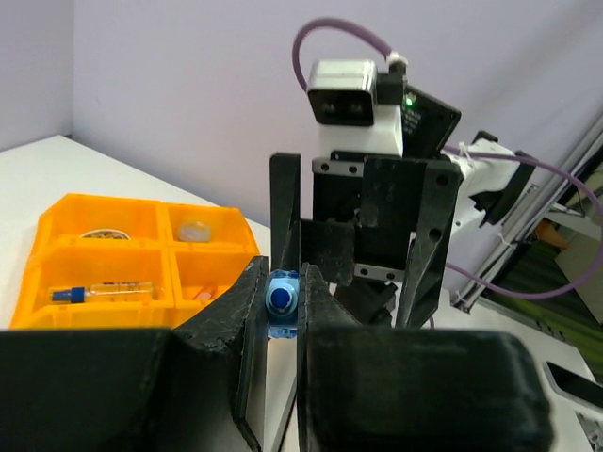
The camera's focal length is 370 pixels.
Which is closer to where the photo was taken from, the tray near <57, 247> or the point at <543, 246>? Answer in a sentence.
Of the tray near <57, 247> and the point at <543, 246>, the one in front from the camera's view is the tray near <57, 247>.
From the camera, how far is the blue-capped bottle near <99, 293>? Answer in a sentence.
From the viewpoint of this photo, the blue-capped bottle near <99, 293> is 50.7 centimeters away.
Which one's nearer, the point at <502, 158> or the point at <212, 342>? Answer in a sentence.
Between the point at <502, 158> and the point at <212, 342>, the lens is nearest to the point at <212, 342>.
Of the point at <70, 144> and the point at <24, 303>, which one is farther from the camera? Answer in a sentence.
Of the point at <24, 303> and the point at <70, 144>, the one sitting further away is the point at <70, 144>.
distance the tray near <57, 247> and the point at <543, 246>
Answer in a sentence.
Measured point to point, the tray near <57, 247> and the point at <543, 246> are 408.0 centimeters apart.
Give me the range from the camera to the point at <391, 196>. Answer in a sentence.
The distance from the camera to the point at <391, 196> is 24.7 centimeters.
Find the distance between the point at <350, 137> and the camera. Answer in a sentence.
Along the camera's viewing axis, the point at <350, 137> is 25.7 centimeters out.
